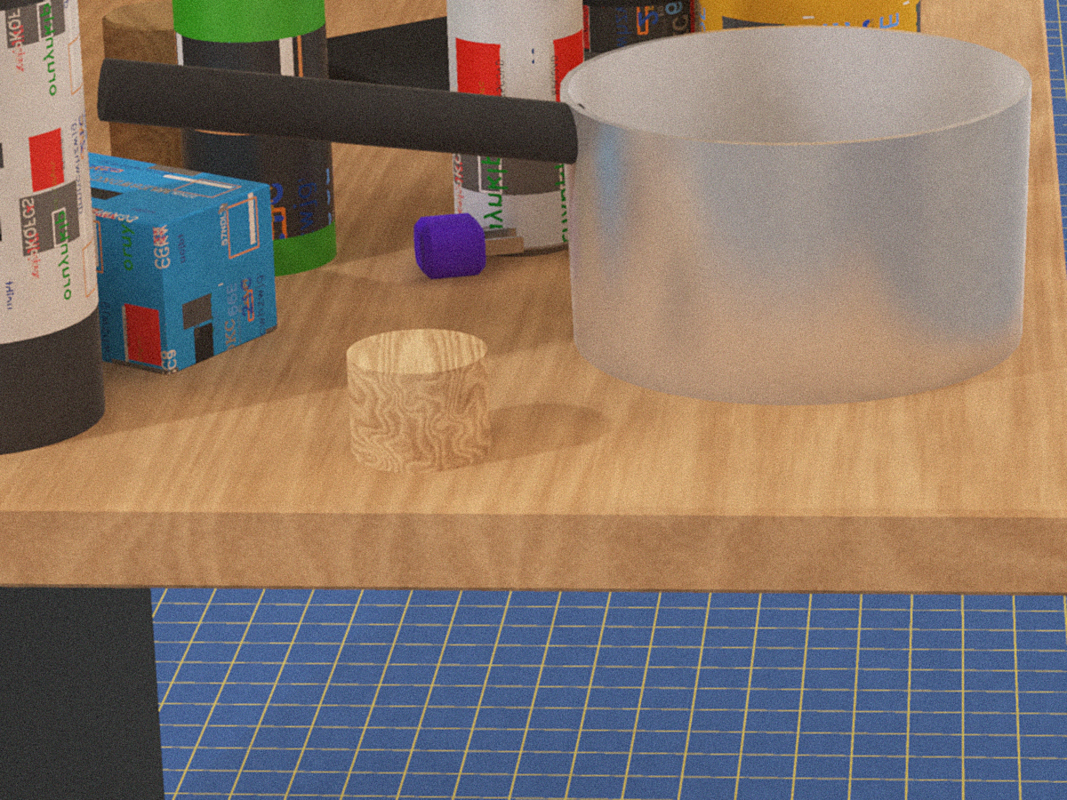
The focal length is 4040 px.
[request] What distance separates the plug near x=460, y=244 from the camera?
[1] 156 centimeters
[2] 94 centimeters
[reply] [1]
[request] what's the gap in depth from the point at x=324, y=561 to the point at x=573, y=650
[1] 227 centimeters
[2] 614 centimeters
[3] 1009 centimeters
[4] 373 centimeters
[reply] [1]
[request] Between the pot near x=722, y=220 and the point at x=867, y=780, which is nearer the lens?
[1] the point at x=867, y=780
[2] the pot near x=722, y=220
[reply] [2]
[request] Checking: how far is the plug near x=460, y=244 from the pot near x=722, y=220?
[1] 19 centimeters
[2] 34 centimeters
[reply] [1]
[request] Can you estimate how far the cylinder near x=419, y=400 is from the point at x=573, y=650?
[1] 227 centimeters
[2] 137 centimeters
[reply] [1]
